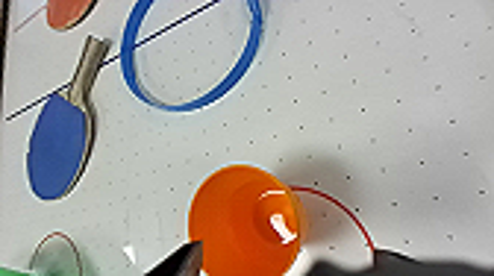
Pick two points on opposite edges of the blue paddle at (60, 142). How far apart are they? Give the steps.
Actual size ≈ 25.0 cm
Edges: (42, 198), (95, 39)
Size in pixels = sqrt((95 - 42)^2 + (198 - 39)^2) = 168 px
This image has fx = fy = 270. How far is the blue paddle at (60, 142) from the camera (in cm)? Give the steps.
Distance = focal length * actual size / size in pixels = 270 * 25.0 / 168 = 40.2 cm
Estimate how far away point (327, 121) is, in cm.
22.8
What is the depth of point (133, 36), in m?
0.369
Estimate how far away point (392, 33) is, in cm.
21.5
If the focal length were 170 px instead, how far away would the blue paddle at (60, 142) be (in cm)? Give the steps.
Distance = focal length * actual size / size in pixels = 170 * 25.0 / 168 = 25.3 cm
